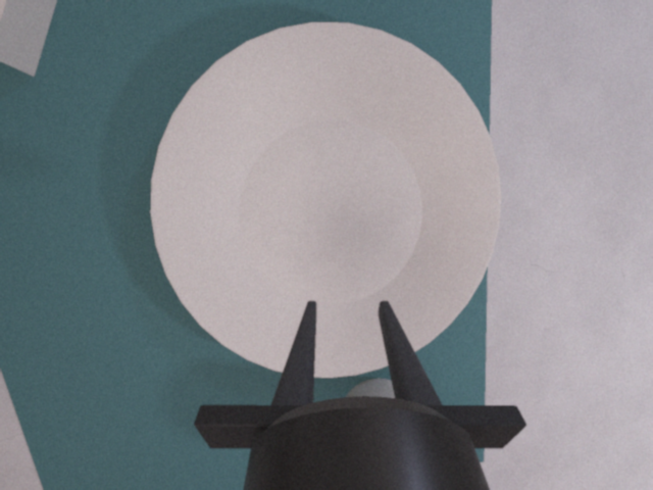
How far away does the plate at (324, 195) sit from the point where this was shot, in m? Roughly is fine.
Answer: It's roughly 0.22m from the lens.
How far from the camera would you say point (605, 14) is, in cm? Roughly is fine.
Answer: It's roughly 22cm from the lens.
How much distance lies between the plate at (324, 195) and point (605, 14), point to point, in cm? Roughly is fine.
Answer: About 27cm apart.
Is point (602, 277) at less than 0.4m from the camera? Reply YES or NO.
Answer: YES.
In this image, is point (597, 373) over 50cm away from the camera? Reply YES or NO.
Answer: NO.
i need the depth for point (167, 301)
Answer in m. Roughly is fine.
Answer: Around 0.22m.
